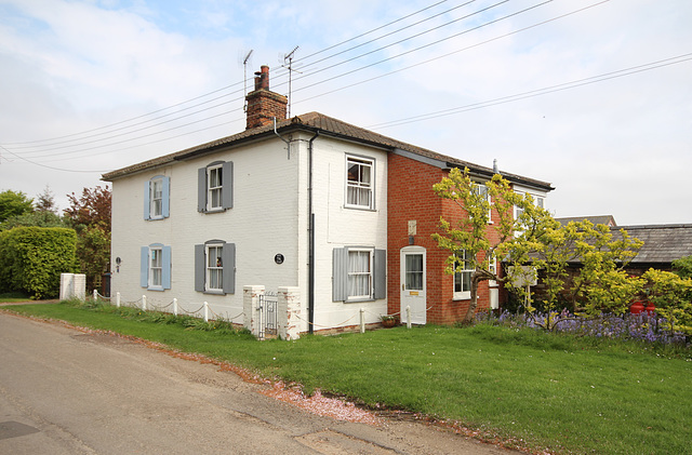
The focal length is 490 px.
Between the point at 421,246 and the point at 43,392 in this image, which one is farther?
the point at 421,246

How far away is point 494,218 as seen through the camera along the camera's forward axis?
1789 centimetres

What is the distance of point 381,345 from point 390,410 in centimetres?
414

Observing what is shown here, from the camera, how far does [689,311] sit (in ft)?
35.4

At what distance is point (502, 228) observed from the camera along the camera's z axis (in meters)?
13.3

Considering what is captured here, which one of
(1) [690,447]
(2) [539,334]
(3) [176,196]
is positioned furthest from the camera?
(3) [176,196]

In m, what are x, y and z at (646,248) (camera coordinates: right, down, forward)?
(9.43, 0.65, 15.48)

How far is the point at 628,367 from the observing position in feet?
31.2

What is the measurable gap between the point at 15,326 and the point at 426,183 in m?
13.9

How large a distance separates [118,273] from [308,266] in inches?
475

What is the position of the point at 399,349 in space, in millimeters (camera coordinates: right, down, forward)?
(1193, 2723, 10969)

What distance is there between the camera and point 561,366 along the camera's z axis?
9.54 metres

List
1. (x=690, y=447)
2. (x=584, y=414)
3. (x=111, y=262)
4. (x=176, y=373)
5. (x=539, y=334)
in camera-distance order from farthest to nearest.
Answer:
(x=111, y=262)
(x=539, y=334)
(x=176, y=373)
(x=584, y=414)
(x=690, y=447)

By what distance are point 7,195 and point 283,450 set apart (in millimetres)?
49728

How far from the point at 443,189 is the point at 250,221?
5.95 metres

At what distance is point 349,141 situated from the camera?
49.1 ft

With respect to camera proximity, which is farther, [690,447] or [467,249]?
[467,249]

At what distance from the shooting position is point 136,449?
5.69 metres

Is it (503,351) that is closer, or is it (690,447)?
(690,447)

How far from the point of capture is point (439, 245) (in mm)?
13742

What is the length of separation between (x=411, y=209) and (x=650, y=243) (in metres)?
7.66

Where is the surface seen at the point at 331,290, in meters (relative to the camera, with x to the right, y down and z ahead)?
(-0.43, 1.83, 14.34)

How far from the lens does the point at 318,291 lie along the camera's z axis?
14.0 meters
